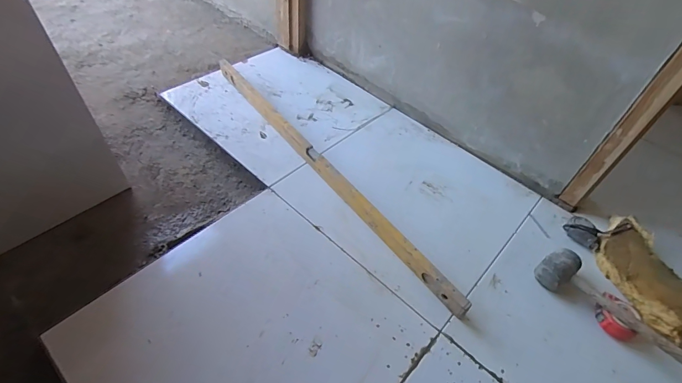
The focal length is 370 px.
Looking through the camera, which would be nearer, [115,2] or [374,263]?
[374,263]

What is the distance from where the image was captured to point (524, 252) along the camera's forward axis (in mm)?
833

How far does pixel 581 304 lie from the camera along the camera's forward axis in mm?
741

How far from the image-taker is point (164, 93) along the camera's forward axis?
3.713ft

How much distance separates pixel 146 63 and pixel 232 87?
377mm

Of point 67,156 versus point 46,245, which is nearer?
point 46,245

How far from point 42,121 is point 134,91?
485 mm

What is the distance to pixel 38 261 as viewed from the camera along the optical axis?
0.770 m

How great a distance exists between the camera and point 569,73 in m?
0.777

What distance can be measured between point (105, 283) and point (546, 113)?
1.041m

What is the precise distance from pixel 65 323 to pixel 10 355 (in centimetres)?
12.1

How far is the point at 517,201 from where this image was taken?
3.088ft

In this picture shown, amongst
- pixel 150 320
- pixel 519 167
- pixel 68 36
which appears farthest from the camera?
pixel 68 36

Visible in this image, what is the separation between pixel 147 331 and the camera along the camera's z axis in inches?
26.07

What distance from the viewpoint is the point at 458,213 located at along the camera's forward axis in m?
0.903

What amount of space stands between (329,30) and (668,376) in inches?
47.58

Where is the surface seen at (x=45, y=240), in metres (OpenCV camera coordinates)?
(-0.630, 0.105, 0.805)

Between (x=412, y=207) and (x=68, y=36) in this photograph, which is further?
(x=68, y=36)

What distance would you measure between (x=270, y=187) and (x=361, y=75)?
21.61 inches

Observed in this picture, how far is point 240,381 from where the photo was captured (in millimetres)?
623

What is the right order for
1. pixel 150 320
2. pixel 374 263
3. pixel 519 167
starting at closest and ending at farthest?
pixel 150 320, pixel 374 263, pixel 519 167

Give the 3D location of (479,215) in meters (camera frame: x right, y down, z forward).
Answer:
(0.341, 0.058, 0.902)

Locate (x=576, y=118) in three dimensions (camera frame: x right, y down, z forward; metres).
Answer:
(0.523, -0.163, 0.813)
